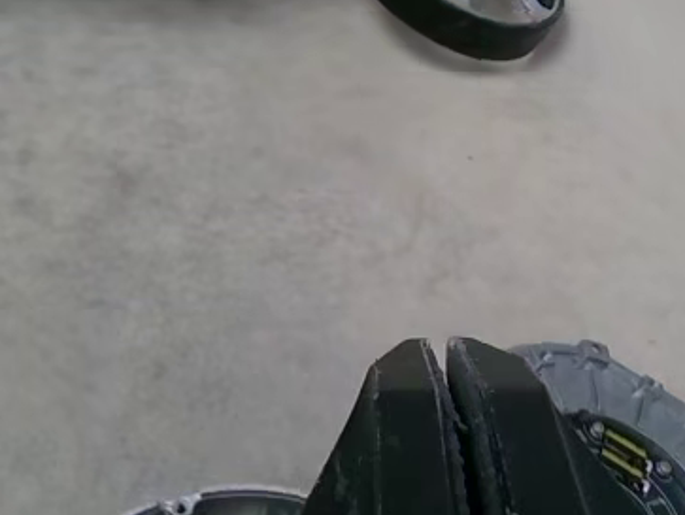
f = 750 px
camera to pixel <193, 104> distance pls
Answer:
9.4in.
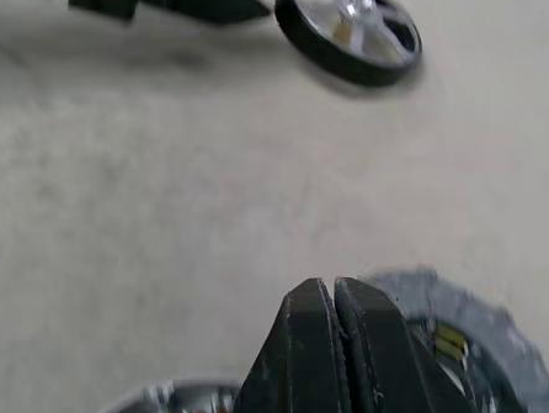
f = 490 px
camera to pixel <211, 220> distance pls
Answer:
8.0in.
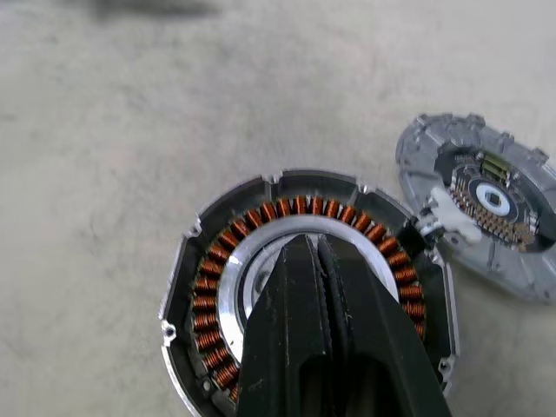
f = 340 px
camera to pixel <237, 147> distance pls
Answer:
6.6in.
